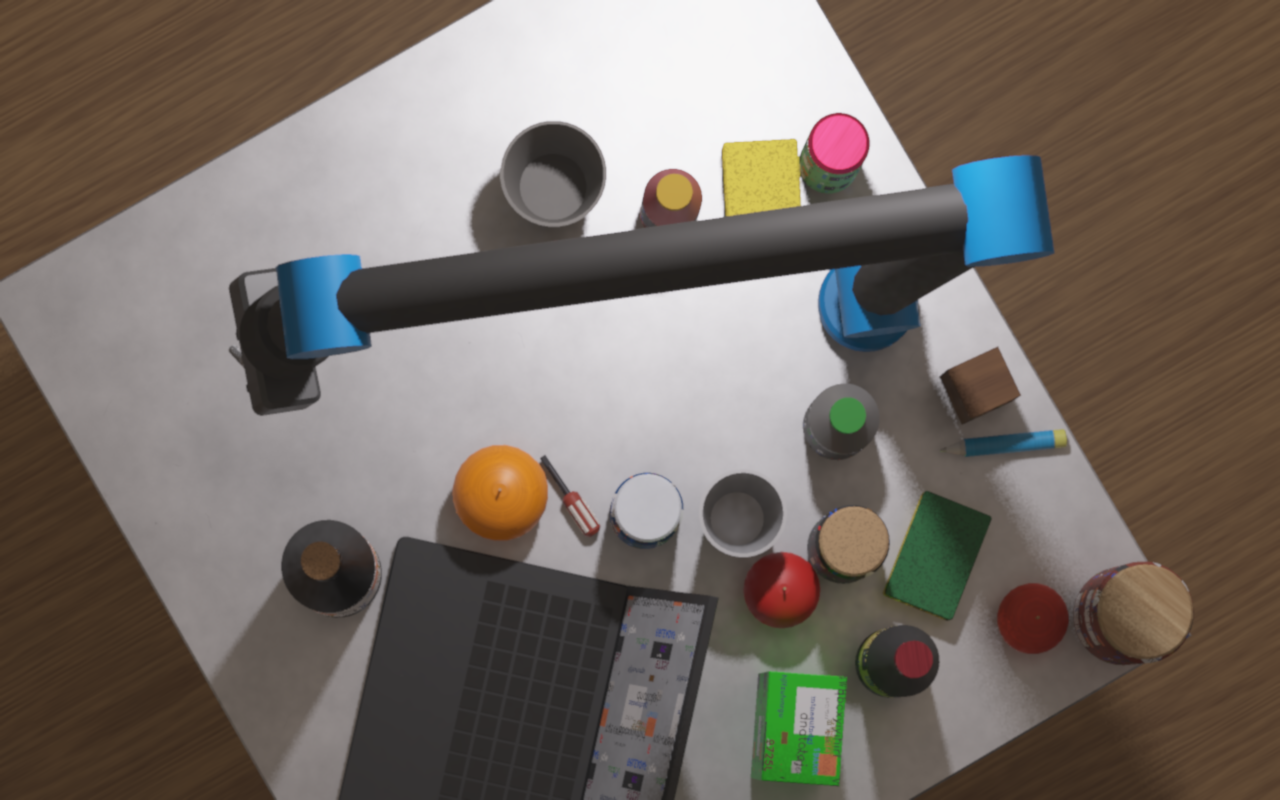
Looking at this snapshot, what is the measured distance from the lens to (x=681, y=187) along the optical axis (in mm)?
3416

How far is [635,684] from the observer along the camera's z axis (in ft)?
11.296

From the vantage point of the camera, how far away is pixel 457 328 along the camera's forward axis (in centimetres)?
354.0

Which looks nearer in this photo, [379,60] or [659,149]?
[659,149]

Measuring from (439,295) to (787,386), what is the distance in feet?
1.818

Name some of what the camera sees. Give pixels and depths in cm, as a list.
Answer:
- bottle (897,661): 329.6 cm
- can (834,152): 342.5 cm

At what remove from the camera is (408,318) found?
3087mm

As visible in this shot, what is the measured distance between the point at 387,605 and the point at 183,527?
190 millimetres

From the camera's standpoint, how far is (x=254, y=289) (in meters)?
3.229

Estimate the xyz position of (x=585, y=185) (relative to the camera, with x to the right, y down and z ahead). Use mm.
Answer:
(-48, -187, 3548)

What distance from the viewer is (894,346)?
354.8 cm

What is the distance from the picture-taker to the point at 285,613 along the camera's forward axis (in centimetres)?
351.7

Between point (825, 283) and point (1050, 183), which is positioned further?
point (1050, 183)

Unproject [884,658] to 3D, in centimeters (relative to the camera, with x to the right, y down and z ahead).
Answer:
(20.2, 21.4, 335.8)

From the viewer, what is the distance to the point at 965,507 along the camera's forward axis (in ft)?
11.521

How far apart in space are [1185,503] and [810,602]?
41.89 inches

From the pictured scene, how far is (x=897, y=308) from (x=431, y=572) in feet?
1.563

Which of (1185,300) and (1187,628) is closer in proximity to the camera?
(1187,628)
